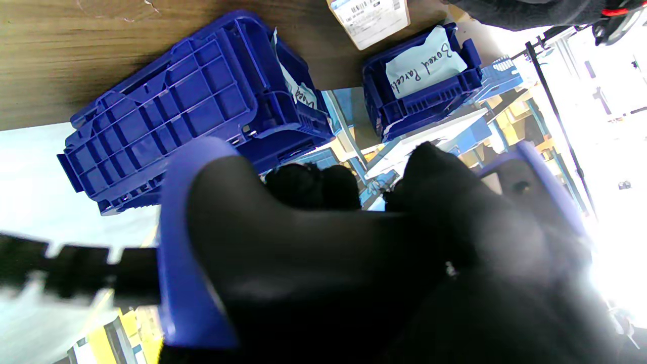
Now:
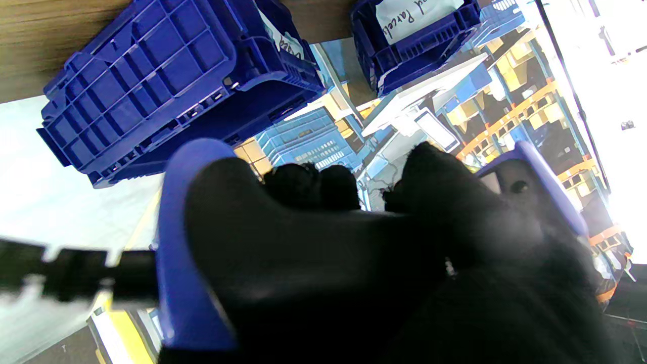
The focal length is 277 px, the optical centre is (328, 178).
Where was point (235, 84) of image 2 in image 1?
[253, 132]
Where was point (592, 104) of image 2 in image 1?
[590, 161]
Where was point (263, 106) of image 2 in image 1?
[273, 147]
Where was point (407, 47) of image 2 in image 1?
[412, 102]
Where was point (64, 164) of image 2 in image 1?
[78, 190]
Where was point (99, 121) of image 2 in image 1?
[119, 154]
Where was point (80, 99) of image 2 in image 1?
[105, 132]
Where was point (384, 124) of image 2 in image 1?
[387, 168]
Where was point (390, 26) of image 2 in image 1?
[398, 82]
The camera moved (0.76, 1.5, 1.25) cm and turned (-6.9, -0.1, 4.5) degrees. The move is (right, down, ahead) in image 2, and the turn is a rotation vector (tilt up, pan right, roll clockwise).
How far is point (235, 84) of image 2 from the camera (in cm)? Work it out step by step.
Match in image 1: (253, 132)
Lens distortion: small
Corrected for the turn = (253, 132) rotated by (6.9, 0.1, -4.5) degrees = (247, 103)
Shift in y = 103 − 84 = 19 px
Pixels from centre = 103 − 178 = -75 px
Depth = (focal length × move down − pixels from centre × move ahead) / shift = (277 × 1.5 − (-75) × 1.25) / 19 = (415.5 − (-93.75)) / 19 = 509.25 / 19 = 26.8 cm
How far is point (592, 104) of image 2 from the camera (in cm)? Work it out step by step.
Match in image 1: (590, 161)
Lens distortion: small
Corrected for the turn = (590, 161) rotated by (6.9, 0.1, -4.5) degrees = (593, 106)
Shift in y = 106 − 104 = 2 px, too small to triangulate
Estimated depth ≈ 113.7 cm
